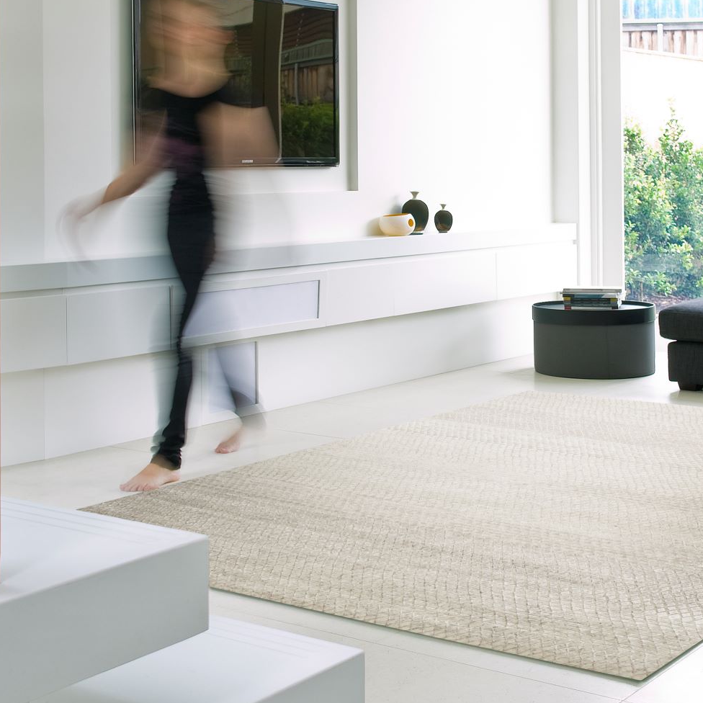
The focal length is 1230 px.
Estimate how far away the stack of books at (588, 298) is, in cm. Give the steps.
Edges: (561, 298), (621, 298)
Physical size ~ 31.4 cm
Apparent size = 621 - 561 = 60 px
Depth = focal length * physical size / apparent size = 1230 * 31.4 / 60 = 643.7 cm
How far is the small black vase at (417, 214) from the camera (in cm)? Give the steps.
Edges: (410, 191), (427, 224)
Physical size ~ 18.4 cm
Apparent size = sqrt((427 - 410)**2 + (224 - 191)**2) = 37 px
Depth = focal length * physical size / apparent size = 1230 * 18.4 / 37 = 611.7 cm
